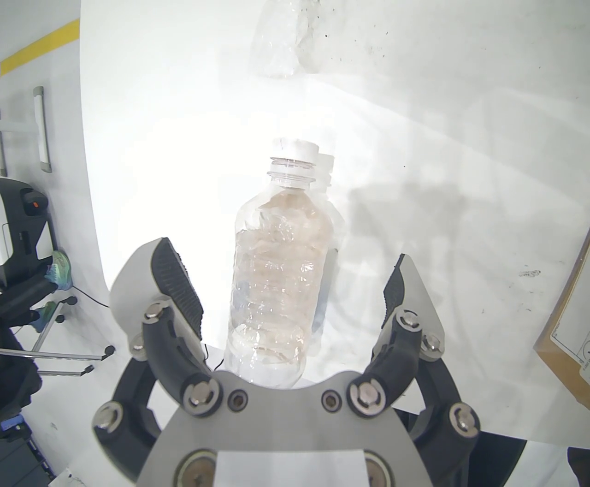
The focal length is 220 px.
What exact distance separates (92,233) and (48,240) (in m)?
0.40

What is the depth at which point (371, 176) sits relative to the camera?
0.517 feet

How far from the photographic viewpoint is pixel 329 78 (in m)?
0.15

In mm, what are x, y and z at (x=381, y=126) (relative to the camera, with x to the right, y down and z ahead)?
(65, -81, 148)

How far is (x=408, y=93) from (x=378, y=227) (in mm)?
89

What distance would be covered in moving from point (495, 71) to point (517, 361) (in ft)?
0.66

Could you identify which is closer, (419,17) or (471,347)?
(419,17)

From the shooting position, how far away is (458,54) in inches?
4.93

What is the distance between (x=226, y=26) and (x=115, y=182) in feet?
0.64

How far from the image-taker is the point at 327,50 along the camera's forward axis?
0.483ft

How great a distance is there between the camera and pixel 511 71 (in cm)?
11.7

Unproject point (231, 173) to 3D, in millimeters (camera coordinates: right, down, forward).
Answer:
(-49, -64, 198)

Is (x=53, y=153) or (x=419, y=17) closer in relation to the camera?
(x=419, y=17)

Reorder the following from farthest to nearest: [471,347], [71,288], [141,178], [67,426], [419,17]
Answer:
[67,426] → [71,288] → [141,178] → [471,347] → [419,17]

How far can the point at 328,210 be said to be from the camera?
17.3 cm

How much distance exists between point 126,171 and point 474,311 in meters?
0.34

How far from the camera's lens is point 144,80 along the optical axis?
0.645ft

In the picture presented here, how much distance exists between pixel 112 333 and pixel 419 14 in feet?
6.12

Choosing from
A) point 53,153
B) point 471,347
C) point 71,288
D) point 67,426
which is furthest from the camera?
point 67,426

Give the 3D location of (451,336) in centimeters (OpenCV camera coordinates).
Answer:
(12.3, 6.9, 15.8)

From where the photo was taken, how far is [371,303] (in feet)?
0.57

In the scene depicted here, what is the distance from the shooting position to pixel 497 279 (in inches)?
5.79

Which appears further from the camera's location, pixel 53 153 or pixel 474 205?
pixel 53 153
